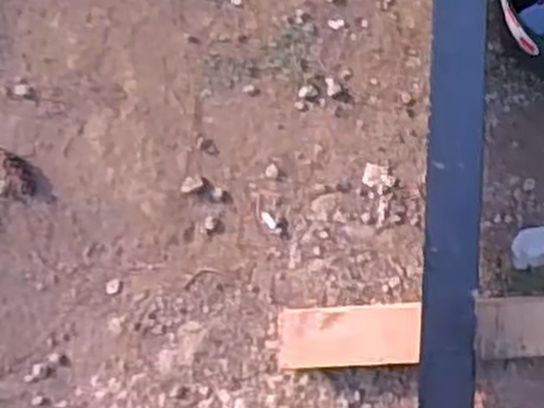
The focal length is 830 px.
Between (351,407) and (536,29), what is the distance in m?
0.467

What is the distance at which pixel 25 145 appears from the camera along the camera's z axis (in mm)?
1046

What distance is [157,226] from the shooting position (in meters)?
1.000

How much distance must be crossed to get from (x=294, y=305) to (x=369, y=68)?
28.0 centimetres

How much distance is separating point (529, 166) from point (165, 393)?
48.0 centimetres

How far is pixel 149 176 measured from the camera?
1.001 metres

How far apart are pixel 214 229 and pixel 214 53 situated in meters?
0.202

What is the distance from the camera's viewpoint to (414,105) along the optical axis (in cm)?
91.6

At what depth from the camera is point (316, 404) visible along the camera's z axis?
0.938 meters

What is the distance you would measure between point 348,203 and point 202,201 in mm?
168

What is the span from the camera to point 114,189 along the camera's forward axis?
1011 millimetres

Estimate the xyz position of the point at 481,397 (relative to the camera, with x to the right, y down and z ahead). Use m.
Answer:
(0.235, 0.217, 0.907)

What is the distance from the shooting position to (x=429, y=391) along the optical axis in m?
0.781

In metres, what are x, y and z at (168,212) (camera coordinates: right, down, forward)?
(-0.109, 0.008, 0.997)

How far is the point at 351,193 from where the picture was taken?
0.934 meters

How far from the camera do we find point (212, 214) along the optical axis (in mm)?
983

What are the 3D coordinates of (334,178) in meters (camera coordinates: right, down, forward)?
(0.074, -0.029, 0.940)
